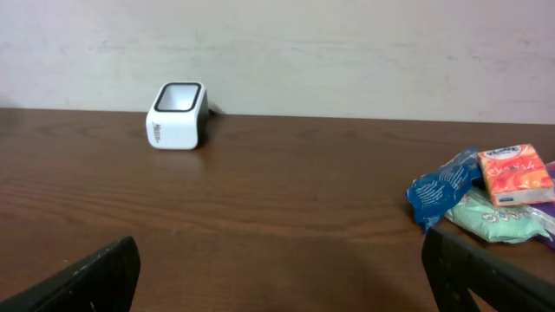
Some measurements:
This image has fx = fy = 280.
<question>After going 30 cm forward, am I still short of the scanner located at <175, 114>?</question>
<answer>Yes.</answer>
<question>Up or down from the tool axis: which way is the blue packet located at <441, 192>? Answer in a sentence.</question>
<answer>In the gripper's own frame, pointing straight at the blue packet located at <441, 192> requires the gripper to move down.</answer>
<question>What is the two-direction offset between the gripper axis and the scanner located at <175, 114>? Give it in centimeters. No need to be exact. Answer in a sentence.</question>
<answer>In the gripper's frame, pointing the fingers straight at the scanner located at <175, 114> calls for a shift of 16 cm left and 6 cm down.</answer>
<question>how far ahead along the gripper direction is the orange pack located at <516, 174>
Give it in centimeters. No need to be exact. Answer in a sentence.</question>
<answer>Projected onto the approach axis, the distance from the fingertips to the orange pack located at <516, 174> comes to 21 cm.</answer>
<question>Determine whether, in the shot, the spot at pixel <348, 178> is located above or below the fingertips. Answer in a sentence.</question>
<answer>The spot at pixel <348, 178> appears above the fingertips in the shot.</answer>
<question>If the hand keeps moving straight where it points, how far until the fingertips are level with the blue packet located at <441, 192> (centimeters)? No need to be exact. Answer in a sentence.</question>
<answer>Counting only the direction the gripper points, the blue packet located at <441, 192> is ahead of the jaw tips by 20 cm.</answer>
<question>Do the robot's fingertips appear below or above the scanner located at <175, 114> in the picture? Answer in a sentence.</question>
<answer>In the picture, the robot's fingertips are below the scanner located at <175, 114>.</answer>
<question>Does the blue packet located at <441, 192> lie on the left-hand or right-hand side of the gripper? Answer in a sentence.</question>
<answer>The blue packet located at <441, 192> is positioned to the gripper's right.</answer>
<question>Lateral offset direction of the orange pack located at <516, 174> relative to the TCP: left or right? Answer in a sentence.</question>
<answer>In the photo, the orange pack located at <516, 174> is found to the right of the gripper.</answer>
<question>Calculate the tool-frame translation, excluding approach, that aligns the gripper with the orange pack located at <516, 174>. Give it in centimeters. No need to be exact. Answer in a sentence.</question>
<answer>The alignment correction needed for the orange pack located at <516, 174> in gripper coordinates is 28 cm right and 8 cm down.</answer>
